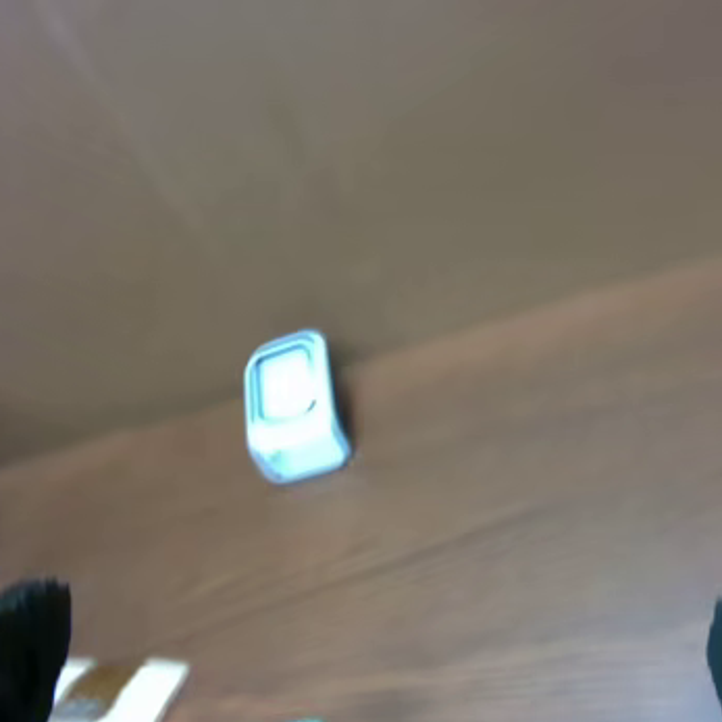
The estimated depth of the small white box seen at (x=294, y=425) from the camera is 65.9 cm.
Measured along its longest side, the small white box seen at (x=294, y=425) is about 14.4 cm.
